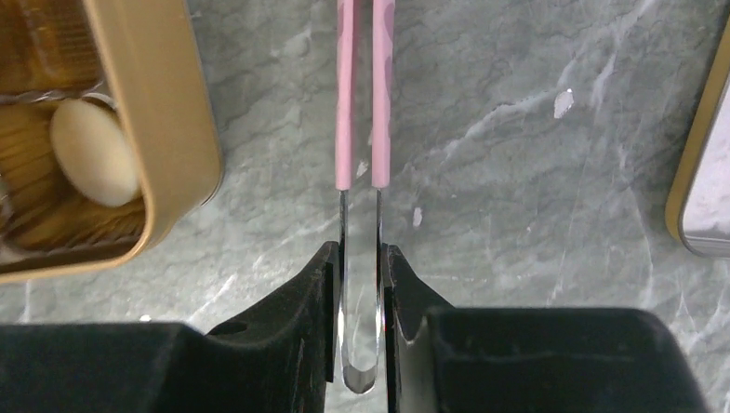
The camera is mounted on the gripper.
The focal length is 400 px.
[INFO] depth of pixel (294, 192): 16.8 centimeters
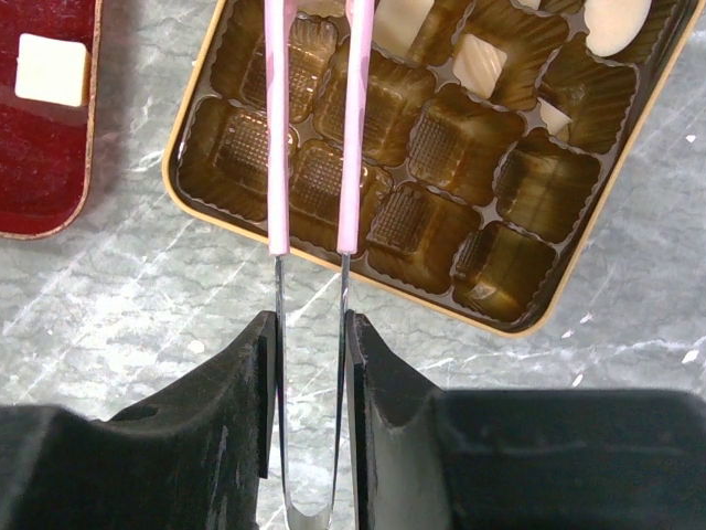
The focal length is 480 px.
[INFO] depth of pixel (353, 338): 11.7 centimeters
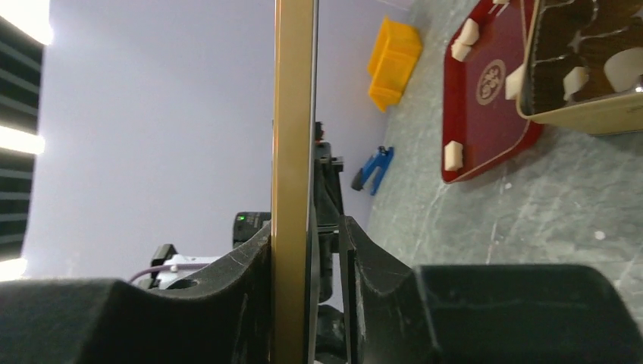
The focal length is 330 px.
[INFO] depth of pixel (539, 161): 30.3 centimeters
